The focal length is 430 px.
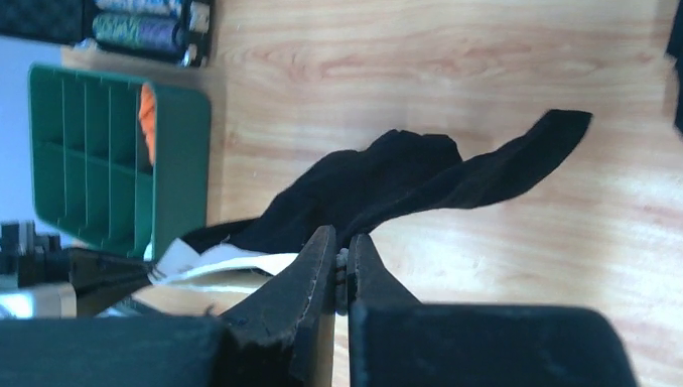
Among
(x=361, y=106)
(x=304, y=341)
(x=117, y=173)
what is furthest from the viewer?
(x=117, y=173)

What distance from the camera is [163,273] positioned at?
1.103 ft

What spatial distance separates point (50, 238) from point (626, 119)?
0.410m

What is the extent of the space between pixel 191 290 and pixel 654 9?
0.618 m

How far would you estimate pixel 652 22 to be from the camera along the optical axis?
29.4 cm

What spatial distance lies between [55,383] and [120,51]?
666 mm

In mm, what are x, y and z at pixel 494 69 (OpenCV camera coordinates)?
(130, -106, 359)

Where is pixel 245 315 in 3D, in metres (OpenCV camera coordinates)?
(-0.016, 0.021, 0.076)

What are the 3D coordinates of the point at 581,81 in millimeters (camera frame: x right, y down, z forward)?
(187, -87, 324)

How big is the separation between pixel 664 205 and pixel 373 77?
26.9 centimetres

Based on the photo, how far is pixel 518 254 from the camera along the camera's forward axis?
369mm

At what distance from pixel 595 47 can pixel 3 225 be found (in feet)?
1.336

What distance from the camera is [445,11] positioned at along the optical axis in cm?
37.6

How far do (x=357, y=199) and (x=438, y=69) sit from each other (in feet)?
0.559

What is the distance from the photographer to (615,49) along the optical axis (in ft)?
1.012

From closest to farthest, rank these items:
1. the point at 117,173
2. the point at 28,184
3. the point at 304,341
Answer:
the point at 304,341
the point at 117,173
the point at 28,184

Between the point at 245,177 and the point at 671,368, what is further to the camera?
the point at 245,177

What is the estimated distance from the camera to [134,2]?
0.547 meters

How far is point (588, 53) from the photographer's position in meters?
0.319

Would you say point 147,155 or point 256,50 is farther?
point 147,155

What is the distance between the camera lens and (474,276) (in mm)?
394

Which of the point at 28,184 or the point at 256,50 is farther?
the point at 28,184

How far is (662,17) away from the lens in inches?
11.42
